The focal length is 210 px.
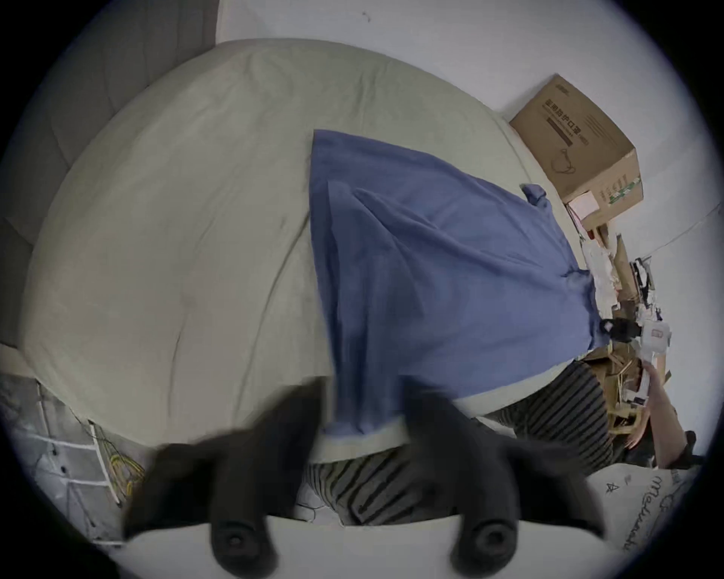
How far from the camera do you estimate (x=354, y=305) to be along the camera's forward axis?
16.2 cm

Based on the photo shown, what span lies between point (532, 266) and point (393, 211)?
0.252 metres

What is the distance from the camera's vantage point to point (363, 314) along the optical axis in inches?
6.41

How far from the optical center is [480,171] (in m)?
0.312

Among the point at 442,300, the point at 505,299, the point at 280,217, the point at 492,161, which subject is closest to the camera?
the point at 280,217

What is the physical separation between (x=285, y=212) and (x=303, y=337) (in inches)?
4.13

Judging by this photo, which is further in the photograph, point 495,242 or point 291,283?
point 495,242

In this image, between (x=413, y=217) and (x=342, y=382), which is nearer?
(x=342, y=382)

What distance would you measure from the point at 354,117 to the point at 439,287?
0.265 metres

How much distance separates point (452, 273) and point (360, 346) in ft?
0.402

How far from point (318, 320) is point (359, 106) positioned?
33.7 cm

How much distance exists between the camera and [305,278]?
0.157 meters

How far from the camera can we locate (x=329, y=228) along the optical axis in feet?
0.576

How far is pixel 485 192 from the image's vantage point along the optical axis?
0.280 m

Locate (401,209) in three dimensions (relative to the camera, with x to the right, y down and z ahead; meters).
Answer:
(0.038, -0.080, 0.199)

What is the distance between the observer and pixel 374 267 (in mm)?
178

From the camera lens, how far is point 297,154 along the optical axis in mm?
191

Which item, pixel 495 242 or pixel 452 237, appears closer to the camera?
pixel 452 237

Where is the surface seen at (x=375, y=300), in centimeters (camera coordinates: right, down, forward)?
(1.0, 0.8, 16.9)

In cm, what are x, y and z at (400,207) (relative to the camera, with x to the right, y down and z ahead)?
(3.7, -8.1, 19.9)

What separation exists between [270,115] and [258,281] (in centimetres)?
23.2

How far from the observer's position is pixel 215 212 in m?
0.147

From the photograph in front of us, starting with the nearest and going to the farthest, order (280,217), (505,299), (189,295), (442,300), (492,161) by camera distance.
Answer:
1. (189,295)
2. (280,217)
3. (442,300)
4. (505,299)
5. (492,161)
